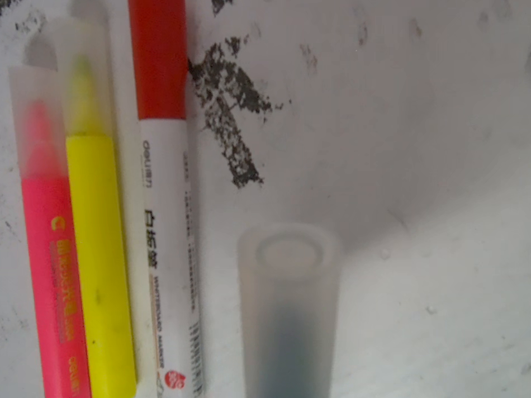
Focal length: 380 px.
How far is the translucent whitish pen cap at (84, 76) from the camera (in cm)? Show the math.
Real size ≈ 1.6 cm
Opposite edges: (60, 79), (107, 75)
Apparent size = √((107 - 60)² + (79 - 75)²) = 47 px
Depth = focal length × real size / apparent size = 380 × 1.6 / 47 = 12.9 cm
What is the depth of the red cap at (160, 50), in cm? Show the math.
Real size ≈ 1.6 cm
Opposite edges: (133, 52), (186, 49)
Apparent size = √((186 - 133)² + (52 - 49)²) = 53 px
Depth = focal length × real size / apparent size = 380 × 1.6 / 53 = 11.5 cm
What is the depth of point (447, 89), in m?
0.118
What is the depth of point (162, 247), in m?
0.126
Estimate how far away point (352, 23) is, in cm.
12.0
